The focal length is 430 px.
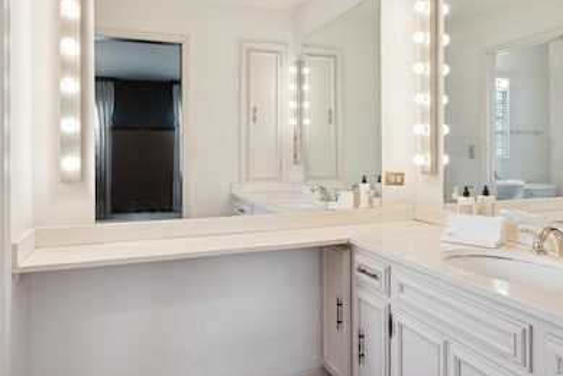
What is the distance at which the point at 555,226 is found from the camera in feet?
5.80

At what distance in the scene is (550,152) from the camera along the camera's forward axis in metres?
1.86

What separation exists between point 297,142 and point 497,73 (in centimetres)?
101

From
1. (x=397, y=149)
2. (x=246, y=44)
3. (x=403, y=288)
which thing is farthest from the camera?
(x=397, y=149)

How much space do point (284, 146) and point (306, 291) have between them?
0.76 m

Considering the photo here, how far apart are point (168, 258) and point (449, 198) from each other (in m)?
1.46

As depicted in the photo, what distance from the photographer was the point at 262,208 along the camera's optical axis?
7.23 ft

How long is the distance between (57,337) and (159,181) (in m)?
0.78

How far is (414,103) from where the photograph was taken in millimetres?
2440

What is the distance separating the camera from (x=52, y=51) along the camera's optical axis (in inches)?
68.6

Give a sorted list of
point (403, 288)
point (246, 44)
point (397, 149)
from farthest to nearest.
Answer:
point (397, 149) → point (246, 44) → point (403, 288)

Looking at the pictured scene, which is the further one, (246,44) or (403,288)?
(246,44)

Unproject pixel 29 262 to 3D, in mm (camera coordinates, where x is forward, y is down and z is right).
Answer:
(1566, 265, -915)

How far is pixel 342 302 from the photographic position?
216 cm

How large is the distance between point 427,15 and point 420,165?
32.6 inches

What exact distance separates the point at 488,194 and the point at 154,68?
169 centimetres

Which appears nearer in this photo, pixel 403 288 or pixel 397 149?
pixel 403 288

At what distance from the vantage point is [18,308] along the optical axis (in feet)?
5.40

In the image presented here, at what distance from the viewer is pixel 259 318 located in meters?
2.22

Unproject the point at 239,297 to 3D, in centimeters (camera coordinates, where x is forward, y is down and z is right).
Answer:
(217, 53, -21)

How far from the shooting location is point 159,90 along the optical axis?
1.96 metres

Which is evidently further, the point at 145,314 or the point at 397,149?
the point at 397,149

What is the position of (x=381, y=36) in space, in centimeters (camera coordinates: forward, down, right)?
(238, -86, 56)
